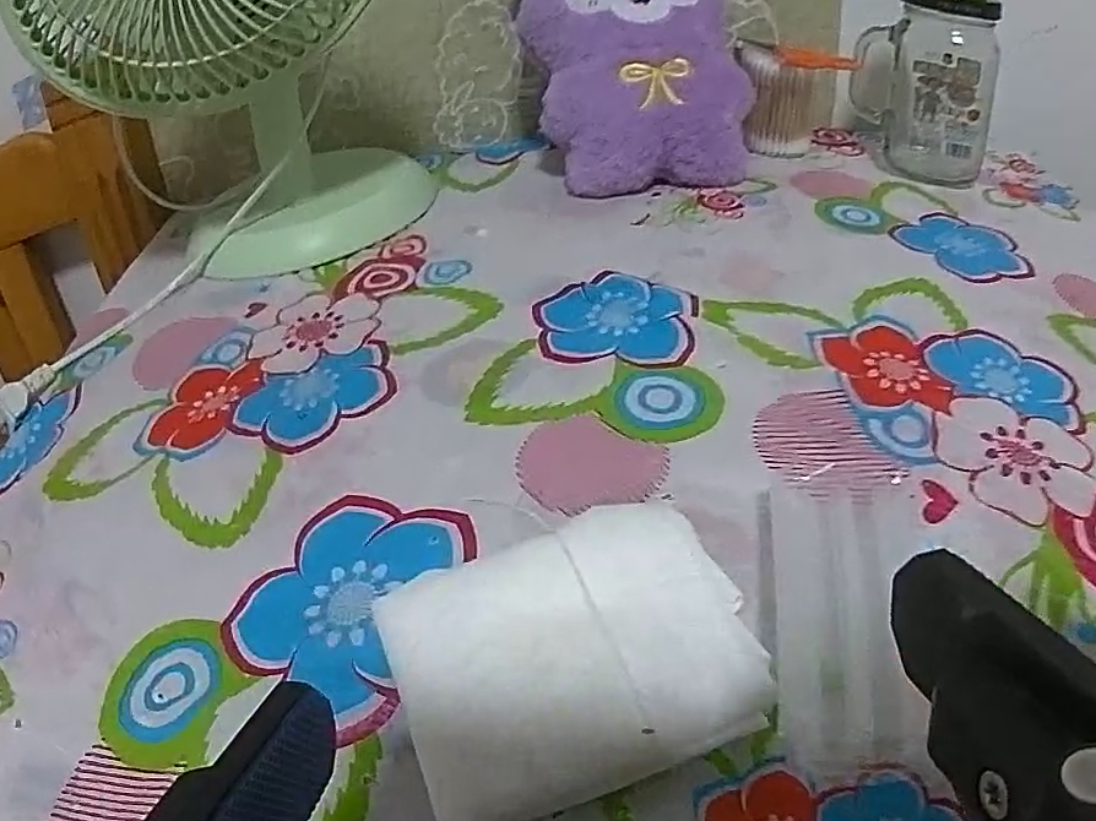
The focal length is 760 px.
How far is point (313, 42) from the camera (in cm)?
31.3
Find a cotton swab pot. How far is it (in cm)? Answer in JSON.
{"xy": [779, 101], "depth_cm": 48.7}
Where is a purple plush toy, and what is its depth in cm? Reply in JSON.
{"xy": [635, 54], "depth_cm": 41.3}
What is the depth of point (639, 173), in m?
0.444
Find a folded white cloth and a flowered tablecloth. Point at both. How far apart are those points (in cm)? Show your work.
Folded white cloth: pixel (576, 661), depth ≈ 17.7 cm
Flowered tablecloth: pixel (630, 381), depth ≈ 30.5 cm
Difference across the image ≈ 8.3 cm
Depth difference = 30.5 - 17.7 = 12.8 cm
Total distance = sqrt(difference across the image^2 + depth difference^2) = sqrt(8.3^2 + 12.8^2) = 15.3 cm
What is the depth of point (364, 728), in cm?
19.0
